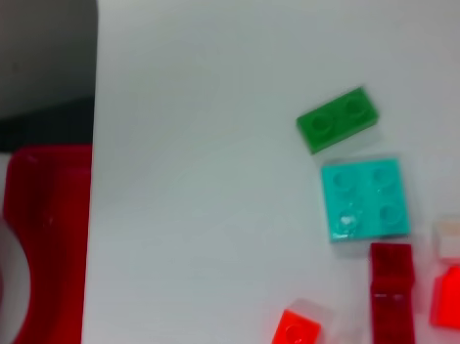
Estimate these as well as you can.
Claim one: the small red block at (x=297, y=333) is bigger than the cyan block at (x=364, y=193). Claim two: the cyan block at (x=364, y=193) is bigger than the small red block at (x=297, y=333). Which claim is true, claim two or claim one?
claim two
Which one is the better candidate to cover up the other by being placed over it, the cyan block at (x=364, y=193) or the small red block at (x=297, y=333)?
the cyan block
